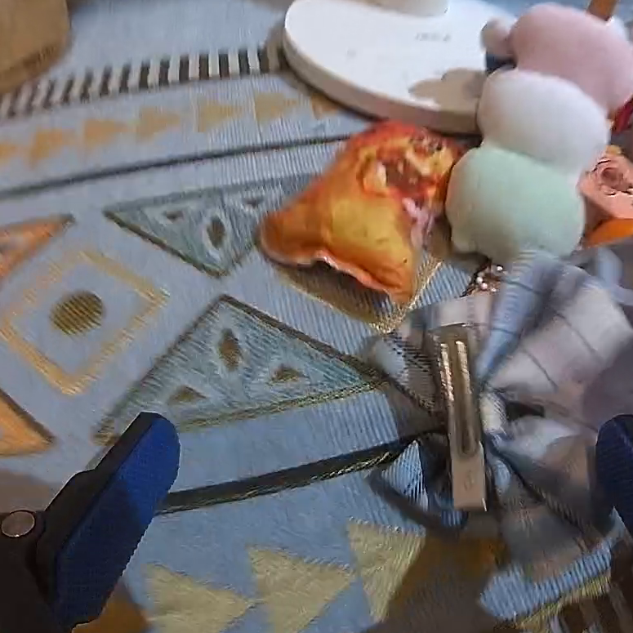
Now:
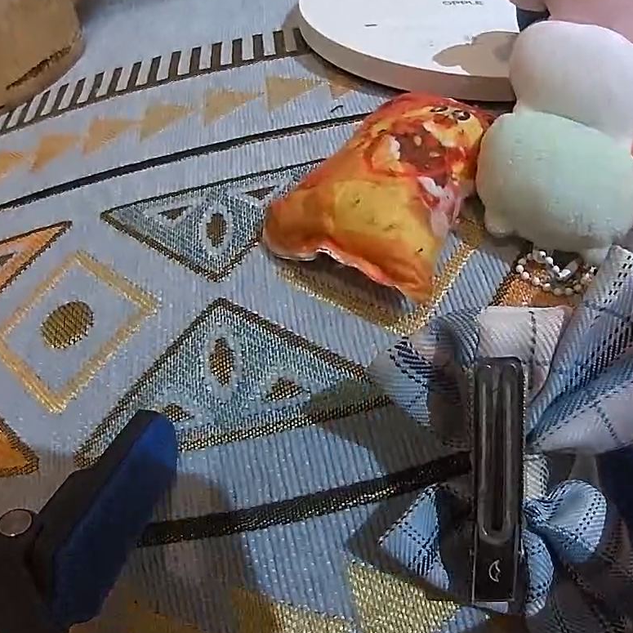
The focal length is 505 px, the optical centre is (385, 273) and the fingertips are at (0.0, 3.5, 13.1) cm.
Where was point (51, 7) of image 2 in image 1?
[49, 1]
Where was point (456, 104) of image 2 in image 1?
[429, 135]
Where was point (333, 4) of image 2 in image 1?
[318, 29]
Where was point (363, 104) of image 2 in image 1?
[342, 126]
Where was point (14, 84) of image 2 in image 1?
[4, 74]
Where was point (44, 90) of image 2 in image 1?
[32, 81]
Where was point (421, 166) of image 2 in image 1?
[403, 189]
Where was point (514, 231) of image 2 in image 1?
[477, 249]
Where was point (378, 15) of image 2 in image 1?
[359, 43]
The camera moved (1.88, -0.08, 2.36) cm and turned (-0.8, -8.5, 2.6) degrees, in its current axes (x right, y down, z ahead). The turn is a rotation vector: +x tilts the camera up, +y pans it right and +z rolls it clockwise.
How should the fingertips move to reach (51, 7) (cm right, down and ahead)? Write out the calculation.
Match in image 1: (49, 1)
Lens distortion: large, but it mostly cancels out here
With the camera's turn undone = (49, 1) rotated by (0.8, 8.5, -2.6) degrees = (135, 27)
Disparity in x = 135 - 51 = 84 px
Pixels from centre = 135 - 385 = -250 px
Depth = (focal length * move right - pixels from centre * move ahead) / disparity = (505 * 1.88 - (-250) * 2.36) / 84 = (949.4 - (-590)) / 84 = 1539.4 / 84 = 18.3 cm
Right of the camera ≈ -16.5 cm
Down from the camera ≈ -13.1 cm
From the fingertips = (right, down, depth) - fingertips = (-16.5, -13.1, 18.3) - (0.0, 3.5, 13.1) = (-16.5, -16.6, 5.2) cm
Would the fingertips close on that exact spot? no
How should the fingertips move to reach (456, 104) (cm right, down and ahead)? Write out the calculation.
Match in image 1: (429, 135)
Lens distortion: small
With the camera's turn undone = (429, 135) rotated by (0.8, 8.5, -2.6) degrees = (500, 120)
Disparity in x = 500 - 456 = 44 px
Pixels from centre = 500 - 385 = 115 px
Depth = (focal length * move right - pixels from centre * move ahead) / disparity = (505 * 1.88 - 115 * 2.36) / 44 = (949.4 - 271.4) / 44 = 678 / 44 = 15.4 cm
Right of the camera ≈ 2.3 cm
Down from the camera ≈ -5.4 cm
From the fingertips = (right, down, depth) - fingertips = (2.3, -5.4, 15.4) - (0.0, 3.5, 13.1) = (2.3, -8.9, 2.3) cm
Would the fingertips close on that exact spot? no
